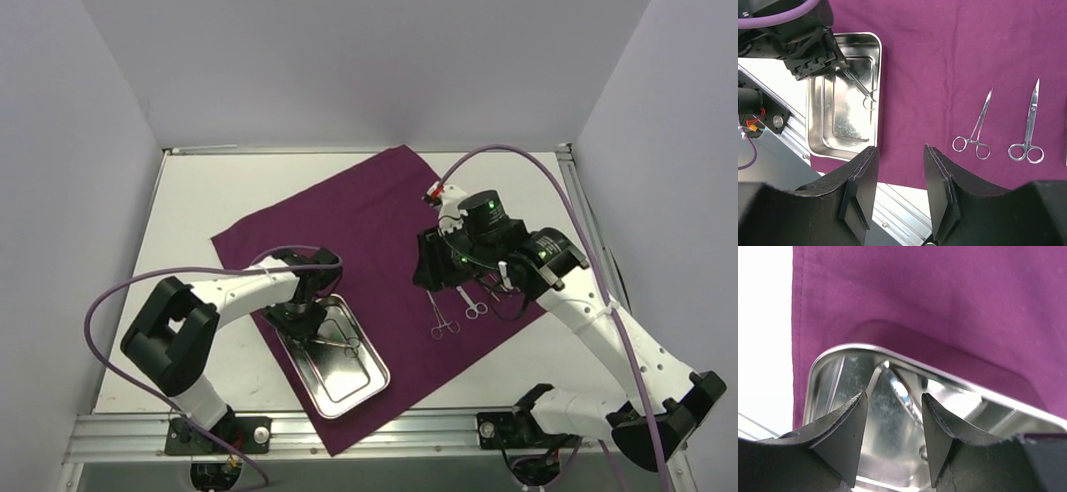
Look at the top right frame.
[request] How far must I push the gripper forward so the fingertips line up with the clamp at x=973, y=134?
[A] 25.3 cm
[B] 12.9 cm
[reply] B
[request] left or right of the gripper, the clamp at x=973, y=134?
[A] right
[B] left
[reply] A
